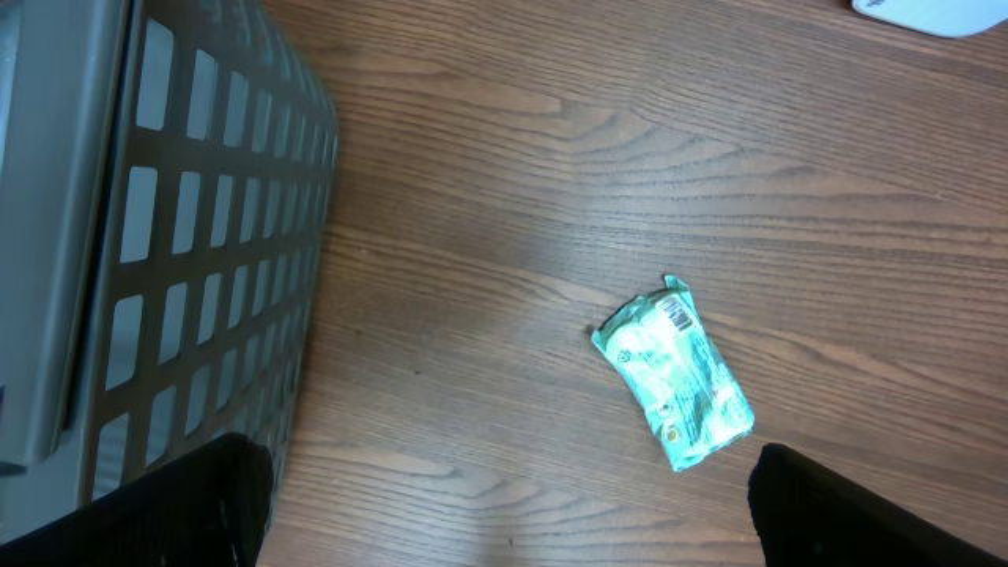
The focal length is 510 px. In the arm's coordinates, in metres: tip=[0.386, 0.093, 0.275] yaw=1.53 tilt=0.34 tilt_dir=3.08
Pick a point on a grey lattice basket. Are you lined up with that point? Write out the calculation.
Grey lattice basket: pixel (214, 186)
Spot straight below the gripper: (503, 286)
Offset right in the picture ≈ -0.097 m
Offset up in the picture ≈ 0.057 m
Picture right, in the arm's axes = (cos(yaw), sin(yaw)) = (cos(1.53), sin(1.53)) = (0.041, 0.999)
Picture up, in the arm's axes = (-sin(yaw), cos(yaw)) = (-0.999, 0.041)
Move = offset right * picture right + offset up * picture up = -0.097 * (0.041, 0.999) + 0.057 * (-0.999, 0.041) = (-0.061, -0.095) m
New position = tip + move = (0.386, 0.093) + (-0.061, -0.095) = (0.325, -0.002) m
Length of the move = sqrt((-0.061)^2 + (-0.095)^2) = 0.113 m
Lined up (within 0.02 m)? 0.113 >= 0.02, so no
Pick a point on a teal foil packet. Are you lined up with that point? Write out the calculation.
Teal foil packet: pixel (652, 340)
Spot straight below the gripper: (503, 286)
Offset right in the picture ≈ 0.105 m
Offset up in the picture ≈ -0.035 m
Picture right, in the arm's axes = (cos(yaw), sin(yaw)) = (cos(1.53), sin(1.53)) = (0.041, 0.999)
Picture up, in the arm's axes = (-sin(yaw), cos(yaw)) = (-0.999, 0.041)
Move = offset right * picture right + offset up * picture up = 0.105 * (0.041, 0.999) + (-0.035) * (-0.999, 0.041) = (0.039, 0.103) m
New position = tip + move = (0.386, 0.093) + (0.039, 0.103) = (0.425, 0.196) m
Length of the move = sqrt(0.039^2 + 0.103^2) = 0.110 m
Lined up (within 0.02 m)? 0.110 >= 0.02, so no
